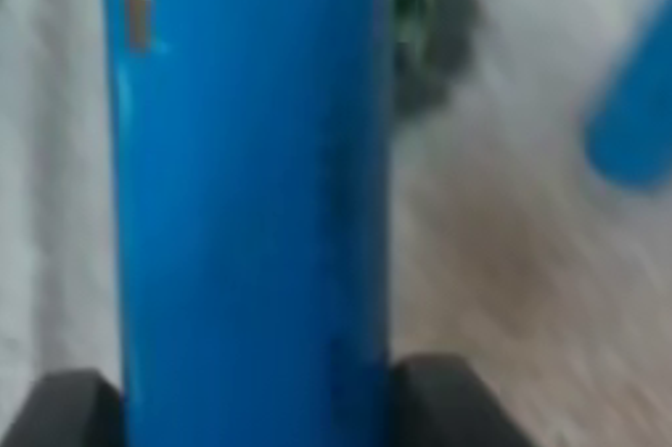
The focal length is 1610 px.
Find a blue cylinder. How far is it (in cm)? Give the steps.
Location: (252, 197)
Endpoints: (117, 234), (384, 234)
Span in the image = 384 - 117 = 267 px
True span ~ 1.4 cm
Distance from the camera = focal length * true span / span in the image = 1610 * 1.4 / 267 = 8.4 cm
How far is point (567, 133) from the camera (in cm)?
27.6
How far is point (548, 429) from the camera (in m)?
0.271
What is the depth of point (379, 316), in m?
0.086
